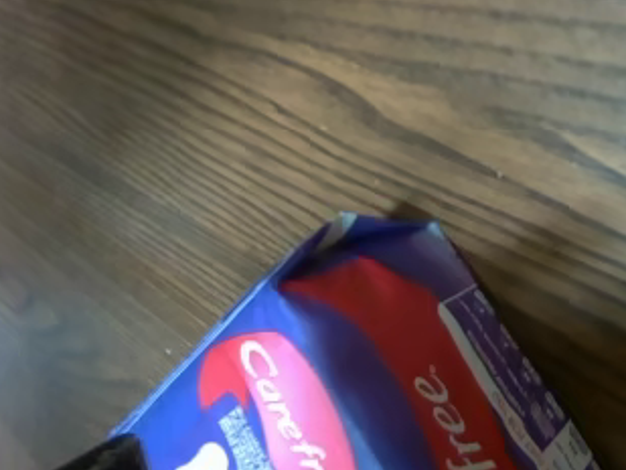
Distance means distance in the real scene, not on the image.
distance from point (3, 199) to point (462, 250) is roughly 27.6 cm
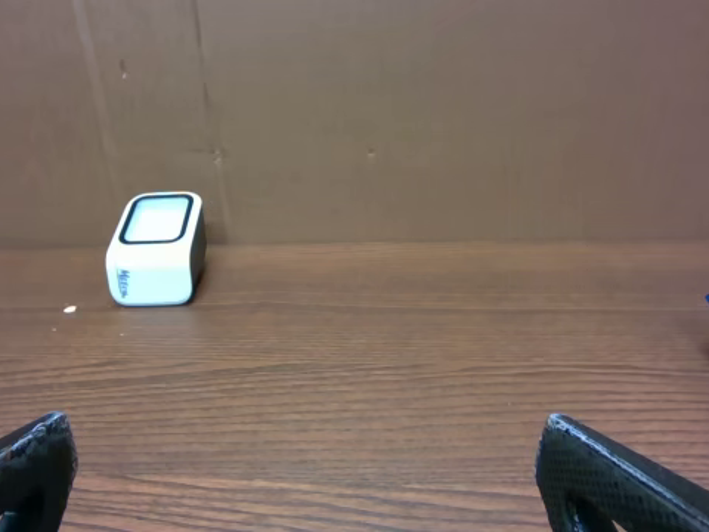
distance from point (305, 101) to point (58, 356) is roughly 38.3 cm
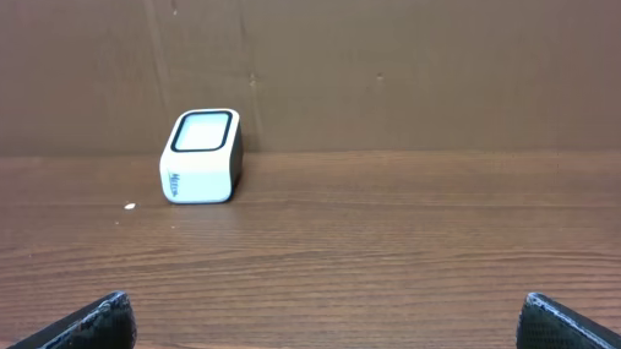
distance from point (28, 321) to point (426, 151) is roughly 52.8 cm
